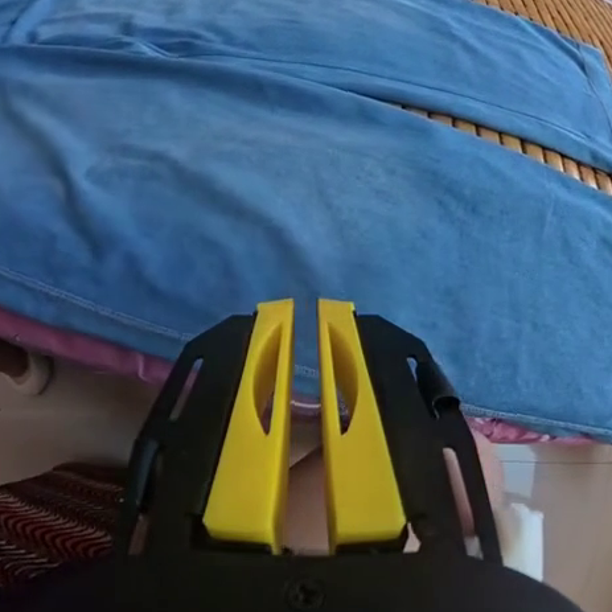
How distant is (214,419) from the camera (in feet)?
0.252

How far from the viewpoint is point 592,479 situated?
29.52 inches

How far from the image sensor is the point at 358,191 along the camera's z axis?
266mm

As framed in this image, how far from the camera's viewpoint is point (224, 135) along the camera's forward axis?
0.891 feet

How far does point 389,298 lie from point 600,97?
1.447ft

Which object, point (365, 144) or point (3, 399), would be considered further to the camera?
point (3, 399)

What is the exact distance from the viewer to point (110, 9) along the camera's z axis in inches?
13.05

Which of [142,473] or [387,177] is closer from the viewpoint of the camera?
[142,473]

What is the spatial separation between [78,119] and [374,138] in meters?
0.258

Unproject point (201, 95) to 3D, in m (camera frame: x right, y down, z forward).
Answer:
(-0.091, -0.181, 0.284)

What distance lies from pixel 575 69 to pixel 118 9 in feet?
1.952

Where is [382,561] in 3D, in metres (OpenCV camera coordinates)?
(0.012, 0.039, 0.048)

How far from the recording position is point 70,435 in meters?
0.706

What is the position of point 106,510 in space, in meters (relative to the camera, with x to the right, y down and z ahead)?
(-0.292, 0.298, 0.449)

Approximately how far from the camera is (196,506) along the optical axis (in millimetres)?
60

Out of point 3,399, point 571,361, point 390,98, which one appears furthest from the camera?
point 3,399

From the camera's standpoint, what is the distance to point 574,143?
308 millimetres

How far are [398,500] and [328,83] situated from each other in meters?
0.338

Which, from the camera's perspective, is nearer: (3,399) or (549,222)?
(549,222)

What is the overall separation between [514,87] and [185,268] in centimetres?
38.4

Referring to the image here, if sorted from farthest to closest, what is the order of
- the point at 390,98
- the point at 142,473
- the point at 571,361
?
the point at 390,98 → the point at 571,361 → the point at 142,473

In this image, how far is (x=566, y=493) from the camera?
73.7 centimetres

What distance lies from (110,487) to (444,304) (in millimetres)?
598
